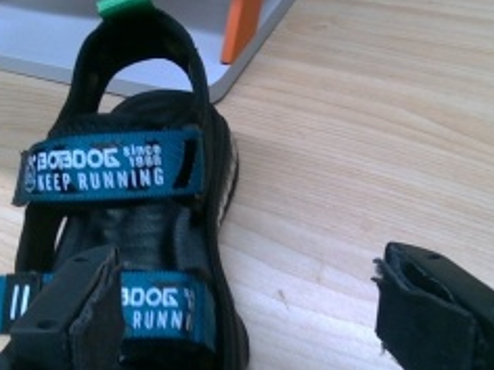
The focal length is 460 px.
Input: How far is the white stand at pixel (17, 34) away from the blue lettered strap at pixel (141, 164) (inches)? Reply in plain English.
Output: From the white stand at pixel (17, 34) to the blue lettered strap at pixel (141, 164) it is 10.4 in.
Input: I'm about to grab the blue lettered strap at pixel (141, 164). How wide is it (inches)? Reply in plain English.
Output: The blue lettered strap at pixel (141, 164) measures 0.7 in across.
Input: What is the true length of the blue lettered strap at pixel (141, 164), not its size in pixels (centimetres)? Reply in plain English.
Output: The span of the blue lettered strap at pixel (141, 164) along its longest direction is 6.0 cm.
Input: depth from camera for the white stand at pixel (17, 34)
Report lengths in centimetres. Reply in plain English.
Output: The camera sees the white stand at pixel (17, 34) at a depth of 32.9 cm.
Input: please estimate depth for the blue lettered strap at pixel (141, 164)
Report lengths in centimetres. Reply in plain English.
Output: The range from the camera to the blue lettered strap at pixel (141, 164) is 13.1 cm.
